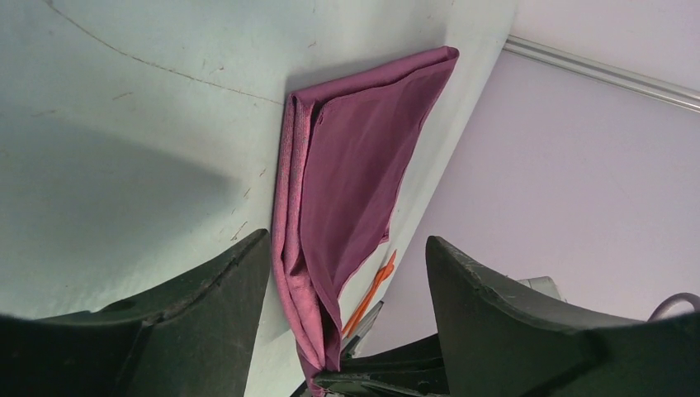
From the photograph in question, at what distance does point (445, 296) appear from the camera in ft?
0.384

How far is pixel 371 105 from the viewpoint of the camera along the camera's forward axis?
0.218 meters

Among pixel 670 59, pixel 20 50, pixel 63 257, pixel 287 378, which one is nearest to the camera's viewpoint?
pixel 20 50

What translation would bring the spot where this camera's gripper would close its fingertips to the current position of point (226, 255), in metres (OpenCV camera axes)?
(-0.039, 0.000, -0.035)

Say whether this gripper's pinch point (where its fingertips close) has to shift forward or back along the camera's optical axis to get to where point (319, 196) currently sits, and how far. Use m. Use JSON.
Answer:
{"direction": "forward", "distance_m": 0.060}

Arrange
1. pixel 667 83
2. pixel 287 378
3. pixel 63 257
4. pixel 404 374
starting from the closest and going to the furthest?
pixel 63 257, pixel 404 374, pixel 287 378, pixel 667 83

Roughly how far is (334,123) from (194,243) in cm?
9.0

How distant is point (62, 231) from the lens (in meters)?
0.089

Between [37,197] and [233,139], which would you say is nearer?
[37,197]

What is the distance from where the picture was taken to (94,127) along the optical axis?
3.34 inches

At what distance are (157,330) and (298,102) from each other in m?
0.110

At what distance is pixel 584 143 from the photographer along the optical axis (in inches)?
31.65

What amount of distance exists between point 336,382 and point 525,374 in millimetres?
219

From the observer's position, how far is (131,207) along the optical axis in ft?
0.342

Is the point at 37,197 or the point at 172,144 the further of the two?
the point at 172,144

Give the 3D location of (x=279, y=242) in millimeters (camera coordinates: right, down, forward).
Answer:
(-38, 22, 188)

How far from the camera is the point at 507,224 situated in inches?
33.72

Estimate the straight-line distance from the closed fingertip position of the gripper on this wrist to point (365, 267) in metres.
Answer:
0.347

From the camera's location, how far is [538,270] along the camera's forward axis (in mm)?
834

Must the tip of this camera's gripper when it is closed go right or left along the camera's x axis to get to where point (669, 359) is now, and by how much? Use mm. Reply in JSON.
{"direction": "right", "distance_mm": 37}

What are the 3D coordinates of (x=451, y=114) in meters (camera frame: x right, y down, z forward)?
(0.158, -0.136, 0.563)

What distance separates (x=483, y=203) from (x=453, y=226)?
9.2 cm

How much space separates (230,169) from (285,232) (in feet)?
0.193

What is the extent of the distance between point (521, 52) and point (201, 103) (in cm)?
91.3

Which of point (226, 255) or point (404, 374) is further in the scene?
point (404, 374)

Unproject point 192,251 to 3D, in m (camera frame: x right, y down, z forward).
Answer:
(-0.063, 0.020, 0.139)

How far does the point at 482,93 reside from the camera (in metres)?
0.877
